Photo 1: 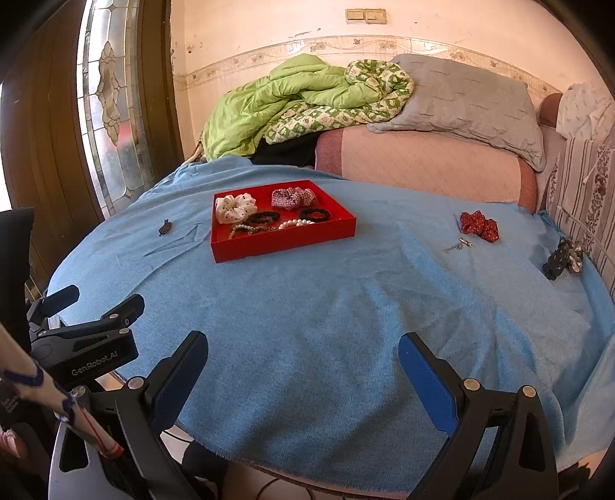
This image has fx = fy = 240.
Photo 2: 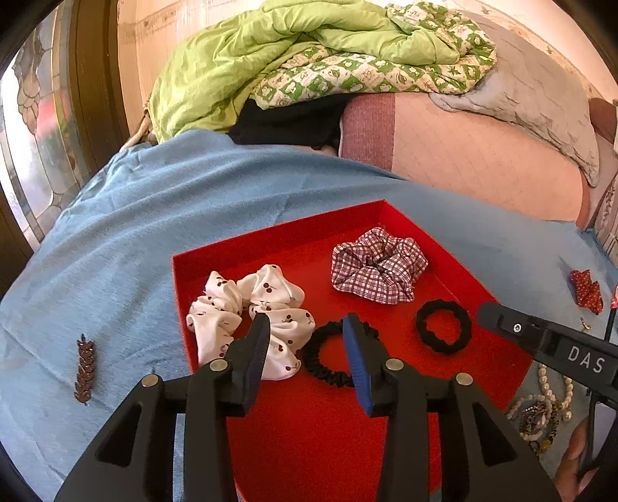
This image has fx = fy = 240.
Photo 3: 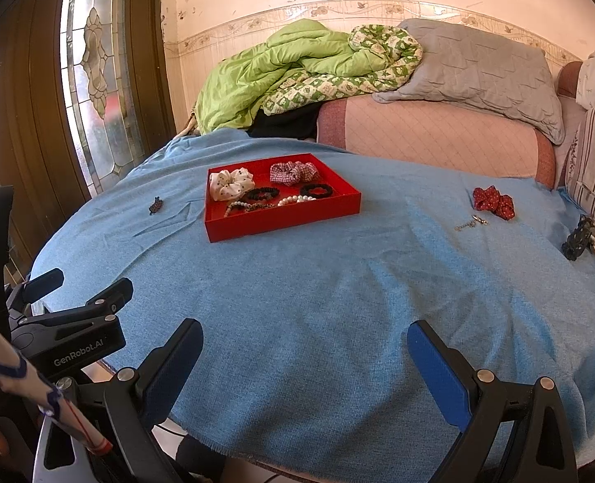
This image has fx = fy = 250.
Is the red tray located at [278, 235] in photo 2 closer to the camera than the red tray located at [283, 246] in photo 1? yes
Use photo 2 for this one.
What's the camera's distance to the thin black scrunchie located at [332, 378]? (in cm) 14.1
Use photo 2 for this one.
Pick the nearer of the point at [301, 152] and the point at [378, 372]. point at [378, 372]
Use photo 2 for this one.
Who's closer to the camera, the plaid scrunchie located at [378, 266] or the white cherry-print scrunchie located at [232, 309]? white cherry-print scrunchie
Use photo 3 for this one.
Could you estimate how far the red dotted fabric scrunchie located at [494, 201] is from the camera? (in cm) 35.2
